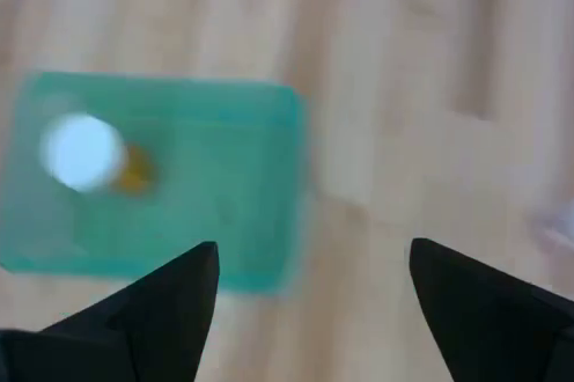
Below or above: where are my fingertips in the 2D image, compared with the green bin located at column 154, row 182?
Below.
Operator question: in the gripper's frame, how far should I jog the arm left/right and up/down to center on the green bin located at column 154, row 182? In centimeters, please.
Left: 10.7 centimetres, down: 3.8 centimetres.
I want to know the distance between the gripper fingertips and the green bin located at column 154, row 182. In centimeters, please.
Approximately 21.3 centimetres.
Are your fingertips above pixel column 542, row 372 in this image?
Yes.
